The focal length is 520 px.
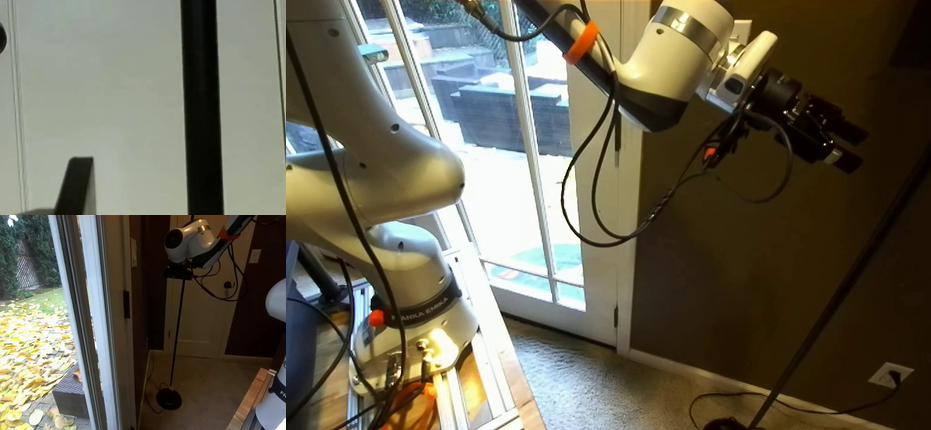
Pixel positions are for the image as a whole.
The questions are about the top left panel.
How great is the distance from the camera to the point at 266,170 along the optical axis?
2.811 feet

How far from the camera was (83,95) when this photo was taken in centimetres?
95.8

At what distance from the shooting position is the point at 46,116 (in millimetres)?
977

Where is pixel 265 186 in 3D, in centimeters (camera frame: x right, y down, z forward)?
(20.0, 13.0, 85.7)

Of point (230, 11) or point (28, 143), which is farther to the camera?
point (28, 143)

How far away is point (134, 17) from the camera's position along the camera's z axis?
3.062ft

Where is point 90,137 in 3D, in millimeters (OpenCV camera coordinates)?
(-97, 55, 954)

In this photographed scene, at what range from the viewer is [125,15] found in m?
0.937

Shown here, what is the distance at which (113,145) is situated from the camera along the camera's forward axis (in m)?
0.943

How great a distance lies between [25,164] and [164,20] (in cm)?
37.5

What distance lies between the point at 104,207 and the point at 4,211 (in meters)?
0.201

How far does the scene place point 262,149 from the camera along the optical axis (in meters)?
0.860

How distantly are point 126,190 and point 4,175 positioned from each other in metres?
0.243

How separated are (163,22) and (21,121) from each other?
0.326 metres

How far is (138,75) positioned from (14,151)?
0.926ft

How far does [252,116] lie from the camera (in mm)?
867

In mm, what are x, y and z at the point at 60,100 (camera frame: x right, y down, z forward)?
(-152, -12, 969)

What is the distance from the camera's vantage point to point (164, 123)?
91.8 centimetres

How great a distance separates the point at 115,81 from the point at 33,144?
0.649 feet
